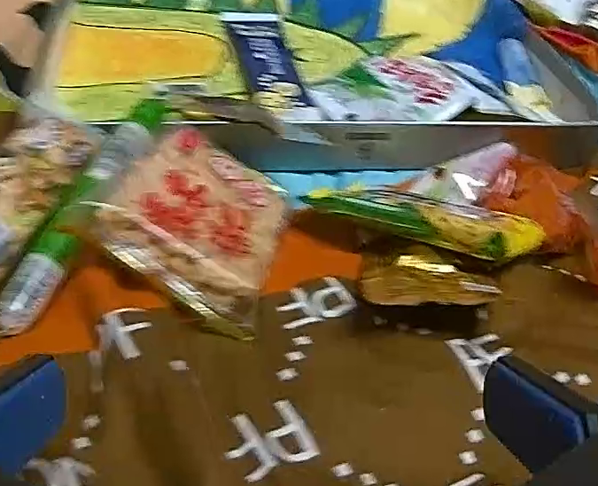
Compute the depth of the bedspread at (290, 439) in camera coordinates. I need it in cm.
21.3
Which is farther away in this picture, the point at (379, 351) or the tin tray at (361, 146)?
tin tray at (361, 146)
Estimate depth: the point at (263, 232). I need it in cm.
29.8
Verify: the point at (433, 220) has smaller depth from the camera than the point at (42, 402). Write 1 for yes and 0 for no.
0
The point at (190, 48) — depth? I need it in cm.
45.0
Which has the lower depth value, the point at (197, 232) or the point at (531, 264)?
point at (197, 232)
